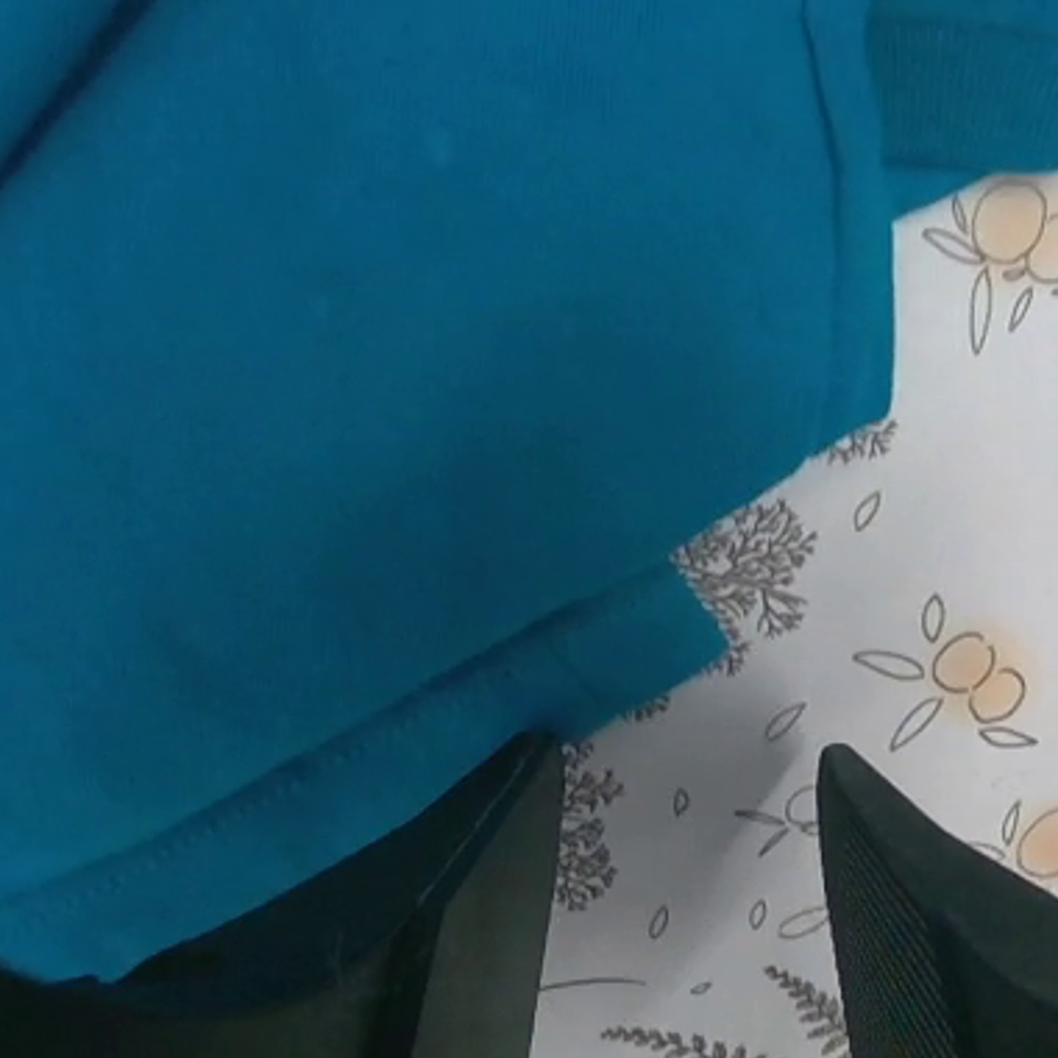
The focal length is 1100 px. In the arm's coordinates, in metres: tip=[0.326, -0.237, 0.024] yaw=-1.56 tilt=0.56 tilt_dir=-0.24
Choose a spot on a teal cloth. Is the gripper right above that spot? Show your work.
Teal cloth: at (296, 385)
Going straight down, the gripper lands at: (672, 735)
Offset right in the image ≈ -0.042 m
Offset up in the image ≈ 0.052 m
Image right, in the arm's axes = (cos(yaw), sin(yaw)) = (cos(-1.56), sin(-1.56)) = (0.011, -1.000)
Image up, in the arm's axes = (-sin(yaw), cos(yaw)) = (1.000, 0.011)
Move = offset right × image right + offset up × image up = -0.042 × (0.011, -1.000) + 0.052 × (1.000, 0.011) = (0.052, 0.043) m
New position = tip + move = (0.326, -0.237) + (0.052, 0.043) = (0.378, -0.194) m
Distance to move = √(0.052² + 0.043²) = 0.067 m
Lined up (within 0.02 m)? 0.067 ≥ 0.02, so no
